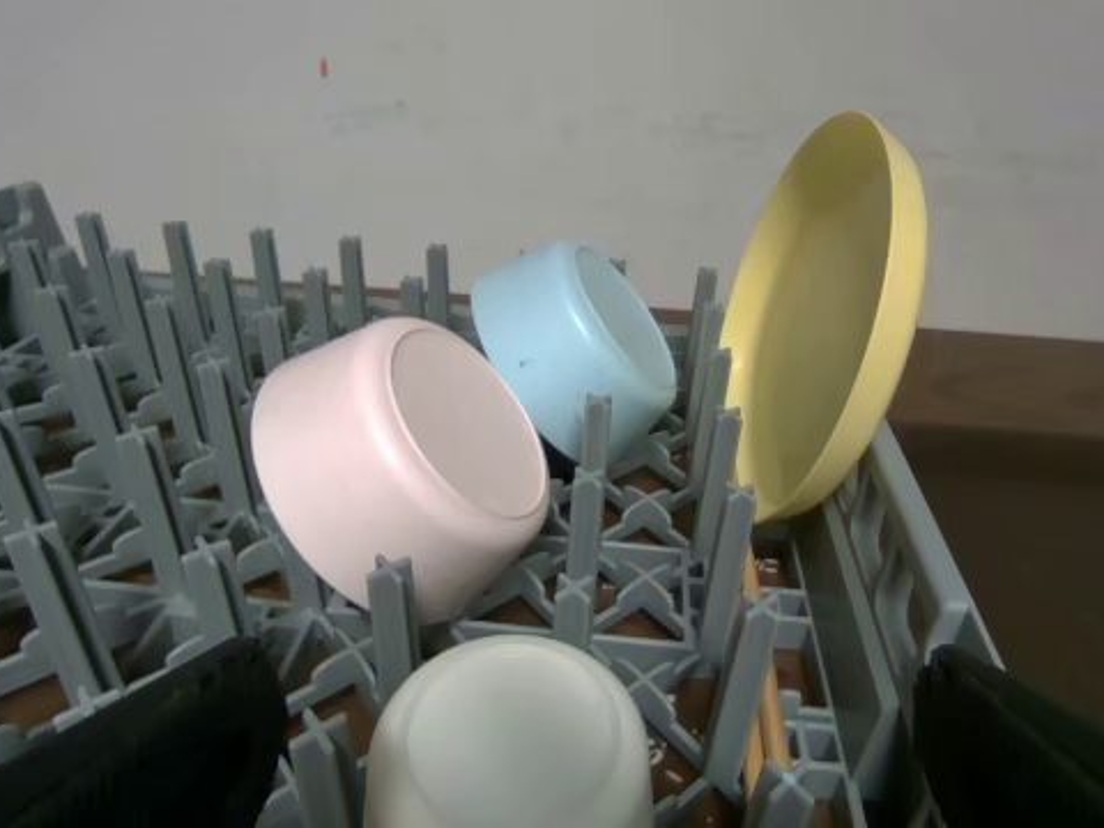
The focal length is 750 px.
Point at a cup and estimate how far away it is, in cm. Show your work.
Position in the image: (507, 734)
Endpoints: (376, 731), (645, 731)
Span in the image = 645 − 376 = 269 px
Actual span ≈ 5.5 cm
Depth = focal length × actual span ÷ span in the image = 750 × 5.5 ÷ 269 = 15.3 cm
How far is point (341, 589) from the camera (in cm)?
24.5
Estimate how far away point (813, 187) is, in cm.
36.5
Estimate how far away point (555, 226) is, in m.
0.583
